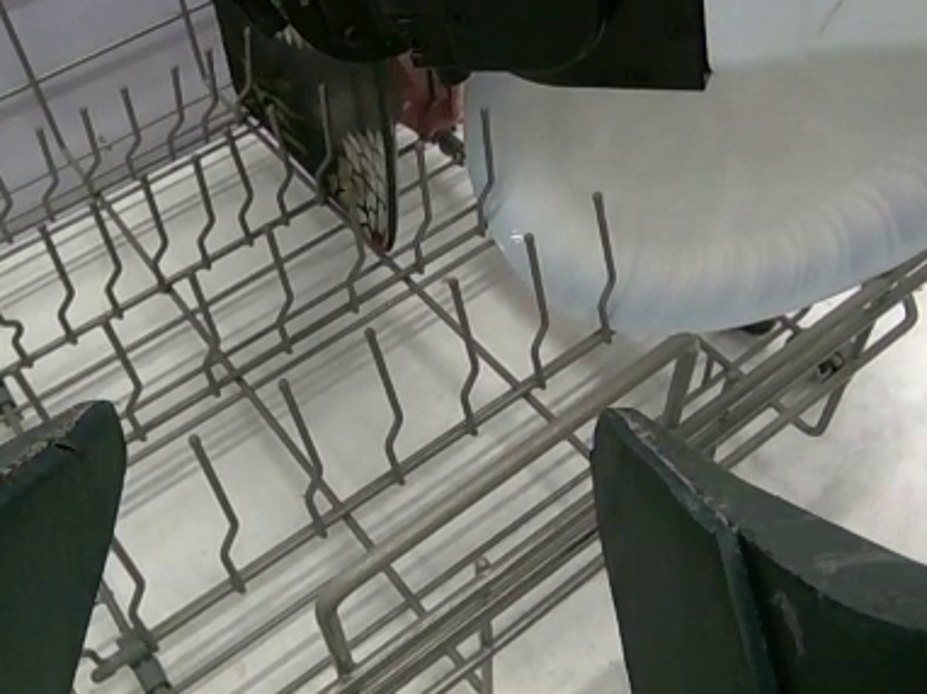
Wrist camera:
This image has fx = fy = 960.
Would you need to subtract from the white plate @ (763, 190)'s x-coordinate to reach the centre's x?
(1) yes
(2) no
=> 1
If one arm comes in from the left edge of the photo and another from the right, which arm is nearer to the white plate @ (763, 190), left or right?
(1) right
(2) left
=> 1
